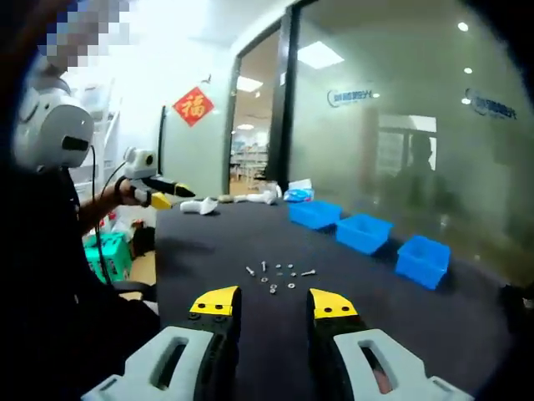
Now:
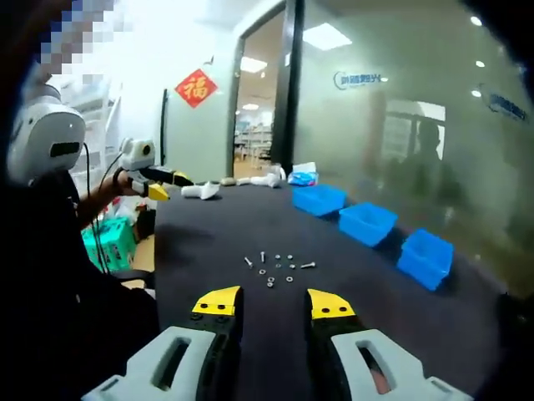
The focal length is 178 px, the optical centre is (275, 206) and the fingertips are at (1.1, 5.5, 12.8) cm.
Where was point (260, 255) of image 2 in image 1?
[261, 265]
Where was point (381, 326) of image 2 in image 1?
[382, 326]
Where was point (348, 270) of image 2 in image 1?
[347, 276]
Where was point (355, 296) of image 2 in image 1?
[355, 299]
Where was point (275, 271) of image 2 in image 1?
[277, 278]
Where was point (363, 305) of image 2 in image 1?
[364, 307]
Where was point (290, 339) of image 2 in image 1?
[292, 342]
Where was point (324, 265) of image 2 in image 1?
[325, 272]
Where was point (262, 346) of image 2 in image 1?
[266, 349]
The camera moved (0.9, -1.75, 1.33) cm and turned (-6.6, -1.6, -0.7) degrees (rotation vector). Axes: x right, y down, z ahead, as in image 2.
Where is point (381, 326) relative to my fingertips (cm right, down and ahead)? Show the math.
Same point in image 1: (382, 326)
Lens distortion: large, but it mostly cancels out here
Without the rotation = (382, 326) rotated by (6.6, 1.6, 0.7) degrees = (380, 301)
Parallax in y = 301 - 326 = -25 px
Pixels from centre = 301 - 206 = 95 px
Depth = (focal length × move down - pixels from centre × move ahead) / parallax = (178 × (-1.75) - 95 × 1.33) / (-25) = (-311.5 - 126.35) / (-25) = -437.85 / (-25) = 17.5 cm
Right of the camera ≈ 15.1 cm
Down from the camera ≈ 17.0 cm
From the fingertips = (right, down, depth) - fingertips = (15.1, 17.0, 17.5) - (1.1, 5.5, 12.8) = (14.0, 11.5, 4.7) cm
Would closing now pinch that exact spot? no
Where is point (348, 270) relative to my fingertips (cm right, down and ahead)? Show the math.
Same point in image 1: (347, 276)
Lens distortion: too large to triangulate
Depth ≈ 29.0 cm
Right of the camera ≈ 13.3 cm
Down from the camera ≈ 11.6 cm
From the fingertips = (right, down, depth) - fingertips = (13.3, 11.6, 29.0) - (1.1, 5.5, 12.8) = (12.2, 6.1, 16.2) cm
Would closing now pinch that exact spot? no
